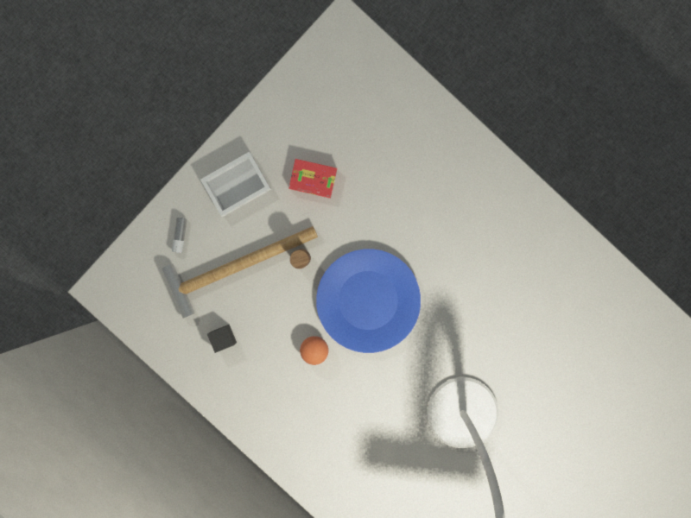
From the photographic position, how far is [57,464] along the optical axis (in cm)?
131.5

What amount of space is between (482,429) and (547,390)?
6.17 inches

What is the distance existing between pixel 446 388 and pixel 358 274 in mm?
293

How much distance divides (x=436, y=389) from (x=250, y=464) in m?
0.782

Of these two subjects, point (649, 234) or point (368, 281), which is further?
point (649, 234)

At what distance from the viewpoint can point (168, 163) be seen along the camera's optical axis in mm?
2209

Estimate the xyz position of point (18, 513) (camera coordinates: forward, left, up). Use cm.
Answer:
(112.4, 50.2, -39.0)

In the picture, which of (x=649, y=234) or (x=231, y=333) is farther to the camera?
(x=649, y=234)

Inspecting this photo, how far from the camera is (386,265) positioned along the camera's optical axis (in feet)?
4.872

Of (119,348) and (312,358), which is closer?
(312,358)

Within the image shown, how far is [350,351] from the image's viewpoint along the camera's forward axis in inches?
59.19

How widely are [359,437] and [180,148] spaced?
112.1 centimetres

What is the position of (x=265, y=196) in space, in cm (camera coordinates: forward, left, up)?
(149.3, 16.3, 12.8)

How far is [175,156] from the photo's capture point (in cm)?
220.8

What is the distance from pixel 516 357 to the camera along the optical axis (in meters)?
1.502

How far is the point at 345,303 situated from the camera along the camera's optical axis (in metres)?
1.496

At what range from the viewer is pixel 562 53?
86.32 inches
